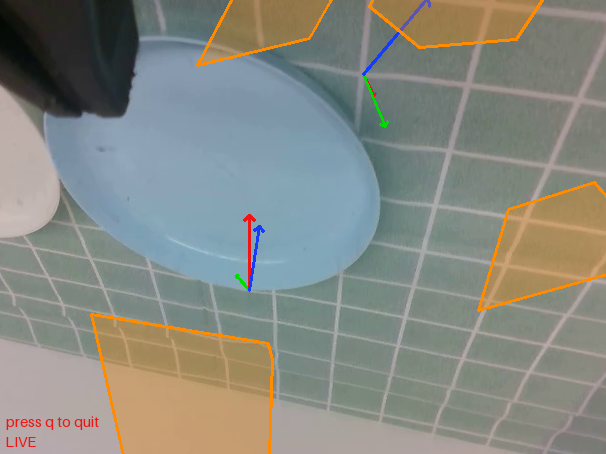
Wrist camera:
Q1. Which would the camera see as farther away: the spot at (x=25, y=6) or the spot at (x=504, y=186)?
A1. The spot at (x=504, y=186).

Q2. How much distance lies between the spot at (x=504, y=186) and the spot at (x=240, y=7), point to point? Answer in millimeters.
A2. 159 millimetres.

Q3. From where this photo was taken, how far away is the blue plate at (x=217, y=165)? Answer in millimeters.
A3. 332 millimetres.

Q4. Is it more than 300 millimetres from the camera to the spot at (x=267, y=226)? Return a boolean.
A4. True

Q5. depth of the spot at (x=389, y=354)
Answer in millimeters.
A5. 449 millimetres.

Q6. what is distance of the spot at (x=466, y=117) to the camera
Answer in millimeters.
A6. 277 millimetres.

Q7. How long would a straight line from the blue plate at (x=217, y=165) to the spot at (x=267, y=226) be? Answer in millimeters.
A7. 53 millimetres.

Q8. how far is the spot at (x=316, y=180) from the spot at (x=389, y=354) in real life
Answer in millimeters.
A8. 184 millimetres.

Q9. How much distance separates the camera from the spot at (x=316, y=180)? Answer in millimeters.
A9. 326 millimetres.

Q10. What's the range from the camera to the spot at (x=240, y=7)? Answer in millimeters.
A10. 254 millimetres.

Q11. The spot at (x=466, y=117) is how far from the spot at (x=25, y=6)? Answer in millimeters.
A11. 232 millimetres.

